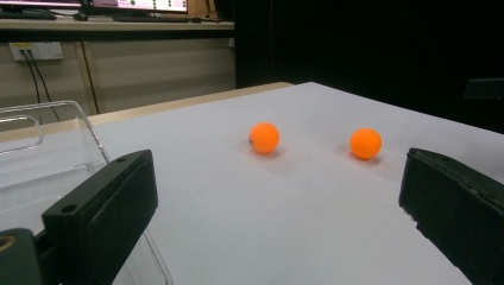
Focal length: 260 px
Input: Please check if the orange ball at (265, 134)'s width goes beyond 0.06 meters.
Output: no
